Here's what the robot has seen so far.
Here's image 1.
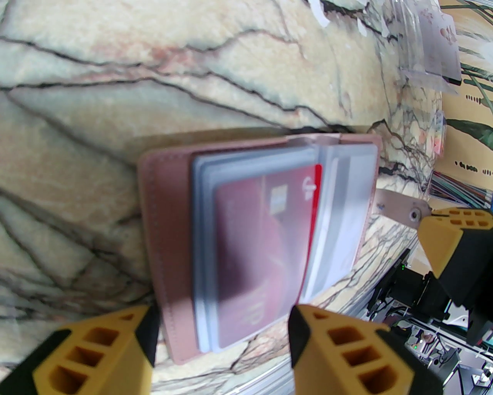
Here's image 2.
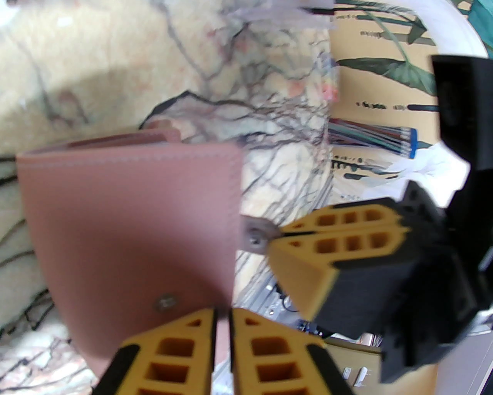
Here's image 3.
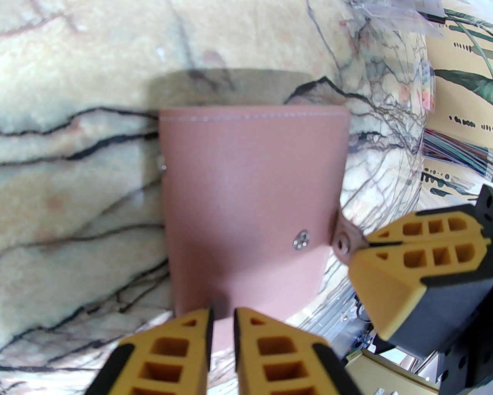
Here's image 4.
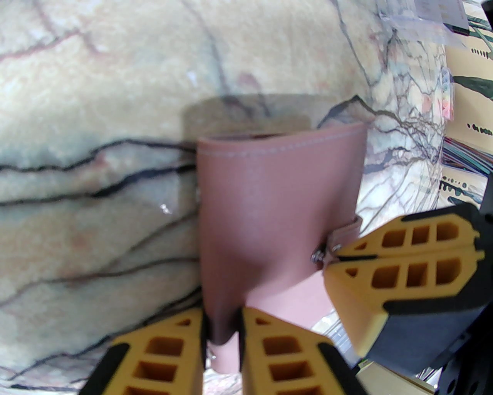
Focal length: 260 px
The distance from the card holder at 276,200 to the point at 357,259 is 45 millimetres.
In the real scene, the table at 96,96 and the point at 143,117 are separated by 14 millimetres, point to point.
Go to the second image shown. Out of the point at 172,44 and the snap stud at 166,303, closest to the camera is the snap stud at 166,303.
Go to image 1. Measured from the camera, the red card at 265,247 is 100 millimetres away.
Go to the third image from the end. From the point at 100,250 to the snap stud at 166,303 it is 29 millimetres.
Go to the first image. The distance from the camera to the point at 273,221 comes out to 97 millimetres.
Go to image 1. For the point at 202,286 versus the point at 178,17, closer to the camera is the point at 178,17.
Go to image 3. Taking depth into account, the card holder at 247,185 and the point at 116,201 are 39 millimetres apart.
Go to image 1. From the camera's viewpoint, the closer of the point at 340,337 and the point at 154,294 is the point at 340,337.
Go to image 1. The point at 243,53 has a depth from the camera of 84 millimetres.
